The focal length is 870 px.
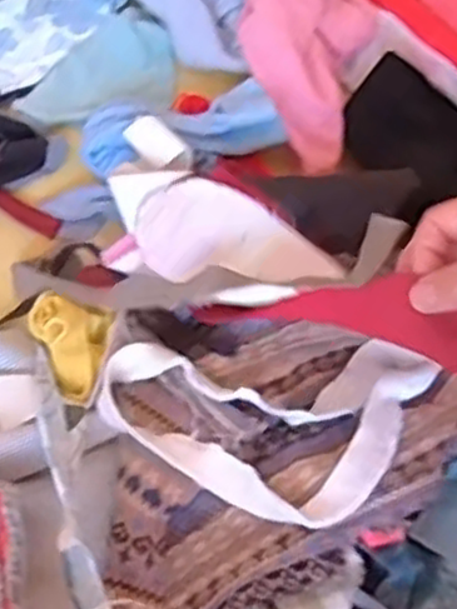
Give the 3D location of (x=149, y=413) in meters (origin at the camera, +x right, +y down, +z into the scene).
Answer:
(-0.050, 0.067, 0.554)

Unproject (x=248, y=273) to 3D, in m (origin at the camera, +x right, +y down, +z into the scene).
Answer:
(0.013, -0.021, 0.558)

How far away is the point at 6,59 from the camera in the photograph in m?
0.688

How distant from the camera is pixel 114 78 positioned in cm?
68.6

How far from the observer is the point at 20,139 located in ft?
2.125

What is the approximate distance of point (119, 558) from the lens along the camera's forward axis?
0.528 meters

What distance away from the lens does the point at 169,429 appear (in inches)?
21.52

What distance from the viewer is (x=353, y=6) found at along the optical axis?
0.673 meters

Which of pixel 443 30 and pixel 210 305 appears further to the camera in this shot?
pixel 443 30

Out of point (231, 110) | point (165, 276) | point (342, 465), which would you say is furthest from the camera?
point (231, 110)

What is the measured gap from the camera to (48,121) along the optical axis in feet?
2.206

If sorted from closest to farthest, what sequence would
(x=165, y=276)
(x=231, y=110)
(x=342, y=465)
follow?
(x=342, y=465) < (x=165, y=276) < (x=231, y=110)

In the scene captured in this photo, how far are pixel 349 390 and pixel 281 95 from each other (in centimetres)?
23.5

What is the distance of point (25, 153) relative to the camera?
648mm

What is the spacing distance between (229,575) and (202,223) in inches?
8.55

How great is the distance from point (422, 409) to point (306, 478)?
9.2cm

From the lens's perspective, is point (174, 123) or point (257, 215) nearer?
point (257, 215)

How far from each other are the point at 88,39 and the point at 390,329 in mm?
379

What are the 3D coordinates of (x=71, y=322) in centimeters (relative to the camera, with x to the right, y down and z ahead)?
(-10.6, 1.1, 59.0)

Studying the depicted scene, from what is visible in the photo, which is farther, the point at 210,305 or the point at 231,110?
the point at 231,110

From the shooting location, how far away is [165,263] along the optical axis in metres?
0.569

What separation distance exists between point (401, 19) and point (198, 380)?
13.62 inches

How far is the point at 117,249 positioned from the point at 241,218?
89 millimetres
